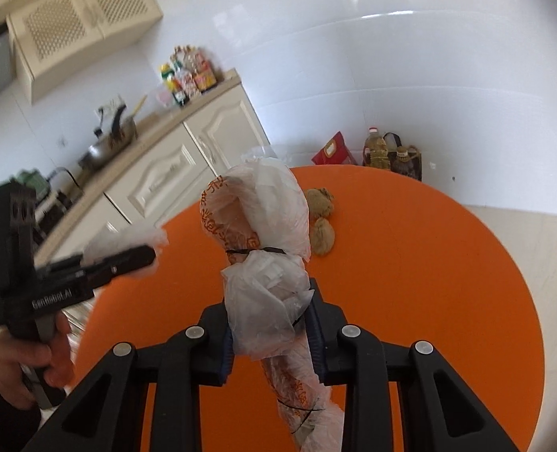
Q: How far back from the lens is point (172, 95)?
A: Approximately 106.6 cm
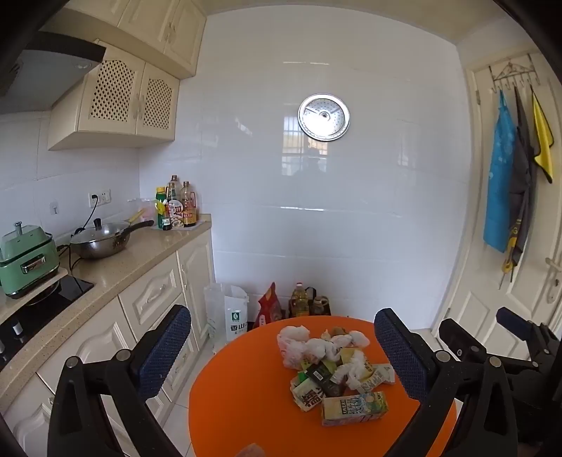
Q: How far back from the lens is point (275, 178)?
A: Approximately 124.0 cm
